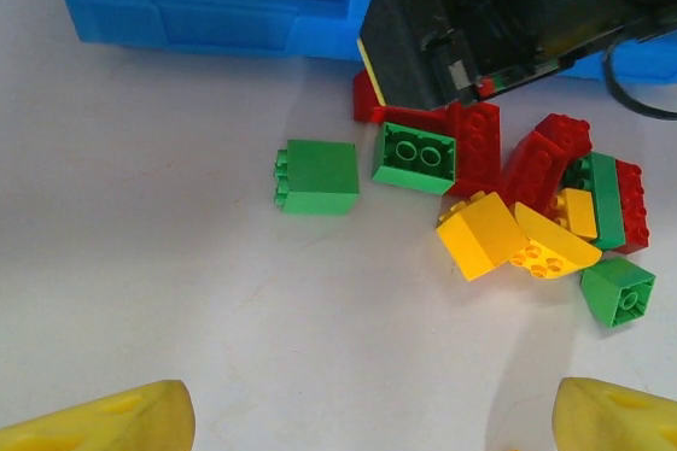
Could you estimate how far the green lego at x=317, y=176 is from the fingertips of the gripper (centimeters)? About 17.4 centimeters.
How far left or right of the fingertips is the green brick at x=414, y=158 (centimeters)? 2.7 centimeters right.
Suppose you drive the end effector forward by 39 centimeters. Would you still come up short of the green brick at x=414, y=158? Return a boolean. False
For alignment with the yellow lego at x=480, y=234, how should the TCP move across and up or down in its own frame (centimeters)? 6.3 centimeters right, 4.8 centimeters down.
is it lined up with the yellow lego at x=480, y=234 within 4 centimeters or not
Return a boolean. False
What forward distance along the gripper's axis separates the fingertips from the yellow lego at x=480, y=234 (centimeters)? About 17.2 centimeters.
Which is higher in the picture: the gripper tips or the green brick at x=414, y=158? The green brick at x=414, y=158.
